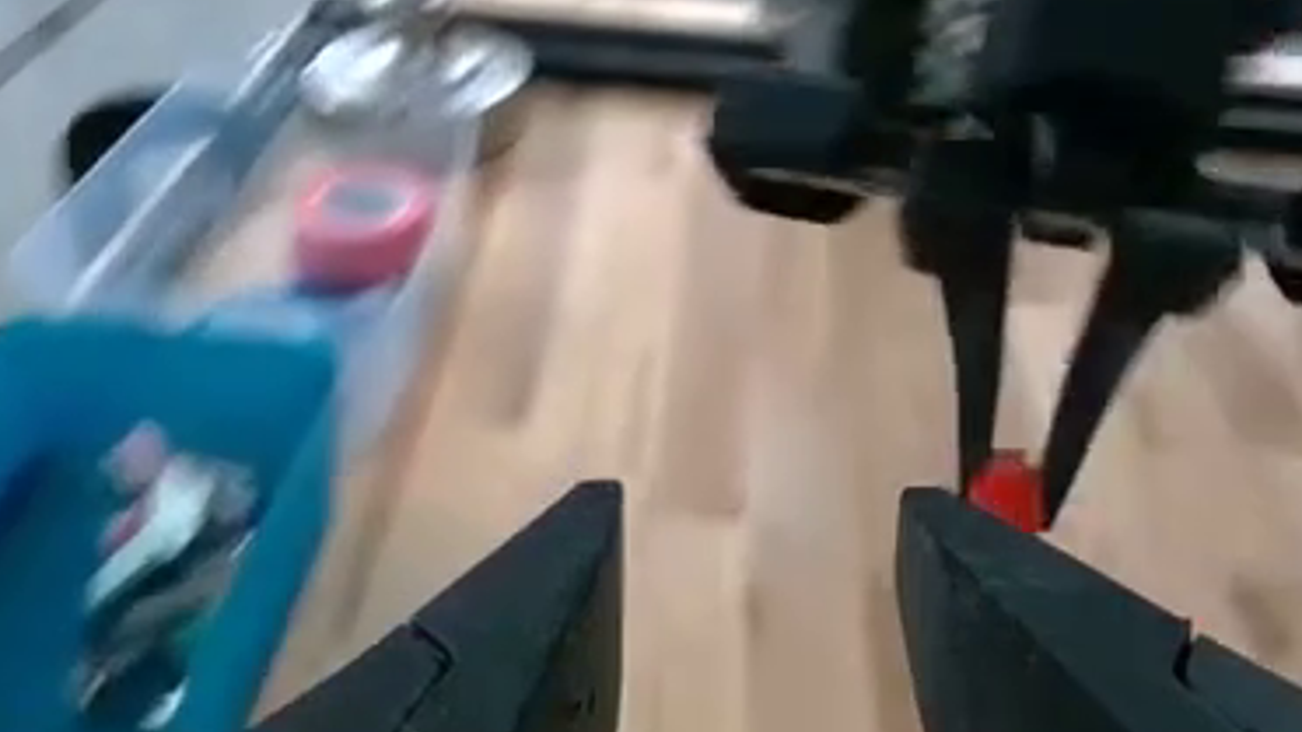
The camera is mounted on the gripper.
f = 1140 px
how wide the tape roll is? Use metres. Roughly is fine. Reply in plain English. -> I'd estimate 0.06 metres.
